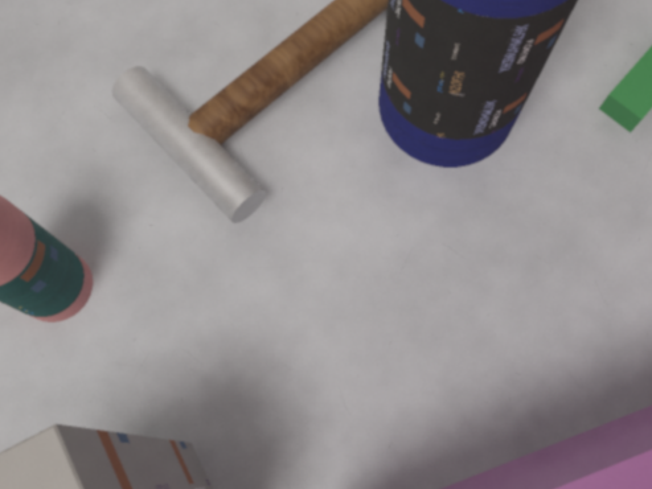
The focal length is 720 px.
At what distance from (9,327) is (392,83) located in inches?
10.15

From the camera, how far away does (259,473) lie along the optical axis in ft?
1.287

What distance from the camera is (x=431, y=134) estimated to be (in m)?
0.406

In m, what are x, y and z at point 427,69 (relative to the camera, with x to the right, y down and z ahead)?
(0.050, -0.085, 0.349)

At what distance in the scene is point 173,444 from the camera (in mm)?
351

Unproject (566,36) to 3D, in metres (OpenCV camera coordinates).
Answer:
(0.158, -0.137, 0.469)

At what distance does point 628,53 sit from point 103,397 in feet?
1.280

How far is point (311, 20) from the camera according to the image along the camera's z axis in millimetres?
449

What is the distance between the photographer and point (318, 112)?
0.456m

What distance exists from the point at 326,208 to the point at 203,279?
0.085 meters

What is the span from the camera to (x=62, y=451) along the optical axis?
20.8 cm

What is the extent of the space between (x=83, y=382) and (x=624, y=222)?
13.09 inches

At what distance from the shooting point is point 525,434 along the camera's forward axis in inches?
15.56

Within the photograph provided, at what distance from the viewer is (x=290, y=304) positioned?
420 millimetres

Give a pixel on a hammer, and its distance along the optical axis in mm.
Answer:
(246, 95), 433 mm
